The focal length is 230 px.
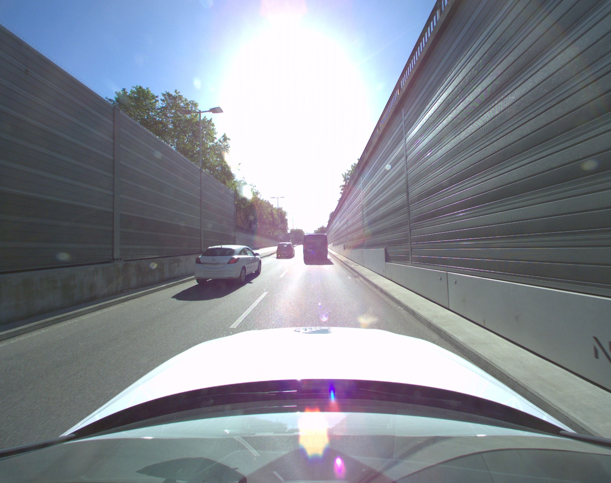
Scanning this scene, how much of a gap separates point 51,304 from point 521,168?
28.0 feet

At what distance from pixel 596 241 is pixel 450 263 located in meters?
2.34

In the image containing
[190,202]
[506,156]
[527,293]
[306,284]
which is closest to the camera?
[527,293]

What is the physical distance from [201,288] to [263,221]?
7052cm

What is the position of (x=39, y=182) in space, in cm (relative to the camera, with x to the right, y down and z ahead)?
(-565, -118, 478)

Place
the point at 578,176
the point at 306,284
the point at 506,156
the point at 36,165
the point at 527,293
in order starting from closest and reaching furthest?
the point at 578,176
the point at 527,293
the point at 506,156
the point at 36,165
the point at 306,284

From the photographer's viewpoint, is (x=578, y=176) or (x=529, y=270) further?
(x=529, y=270)

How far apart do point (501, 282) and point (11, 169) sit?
8.65 m

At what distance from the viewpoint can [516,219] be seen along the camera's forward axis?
2.97 m

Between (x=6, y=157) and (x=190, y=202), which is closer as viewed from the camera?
(x=6, y=157)

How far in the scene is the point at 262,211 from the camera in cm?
6806

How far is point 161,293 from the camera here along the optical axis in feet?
22.8

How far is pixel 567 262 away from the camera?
239 centimetres

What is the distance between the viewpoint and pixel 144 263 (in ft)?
24.2

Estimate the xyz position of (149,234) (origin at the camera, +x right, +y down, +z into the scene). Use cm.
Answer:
(-552, -20, 787)

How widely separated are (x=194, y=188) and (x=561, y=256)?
12.2 m

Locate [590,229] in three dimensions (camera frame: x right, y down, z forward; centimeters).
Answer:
(268, -10, 218)

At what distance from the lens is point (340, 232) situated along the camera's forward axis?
2347cm

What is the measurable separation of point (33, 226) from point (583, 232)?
8.64m

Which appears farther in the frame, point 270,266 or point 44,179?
point 270,266

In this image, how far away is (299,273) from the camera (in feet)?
36.3

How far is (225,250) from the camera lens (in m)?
7.65

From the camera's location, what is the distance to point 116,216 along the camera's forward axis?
21.6 ft
